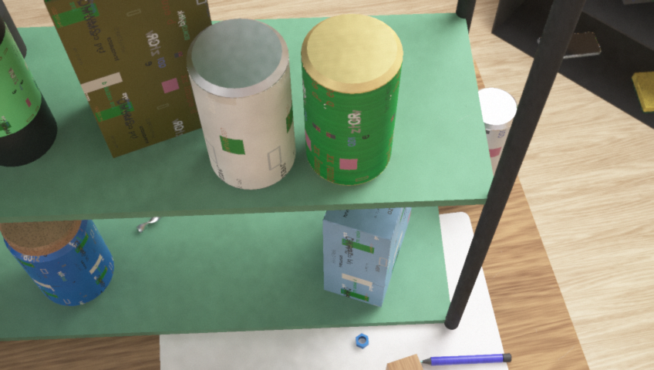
Operator: what is distance between the pen at (468, 359) and the jar at (62, 257)
[mm]
Robot: 404 mm
Operator: What's the actual width across the can at (244, 101), in mm?
Robot: 63 mm
Operator: At what distance from the camera does the jar appear, in mm?
Robot: 719 mm
